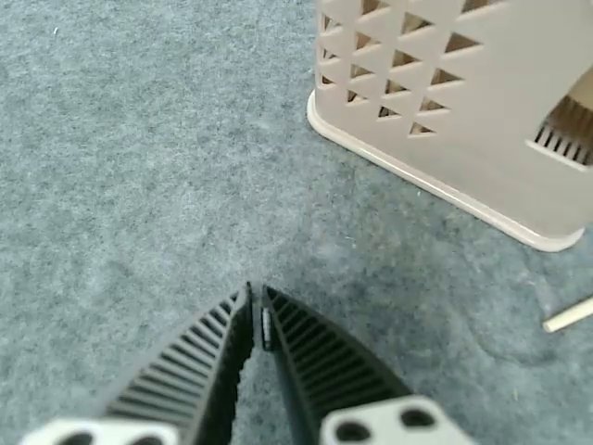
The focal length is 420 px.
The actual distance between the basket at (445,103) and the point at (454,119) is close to 0.7 cm.
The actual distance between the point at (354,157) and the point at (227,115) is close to 6.2 cm.
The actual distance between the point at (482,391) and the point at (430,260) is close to 4.9 cm.
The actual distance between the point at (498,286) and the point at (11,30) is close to 26.8 cm.
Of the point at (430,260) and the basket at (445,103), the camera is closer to the basket at (445,103).
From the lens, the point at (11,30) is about 22.2 cm away.
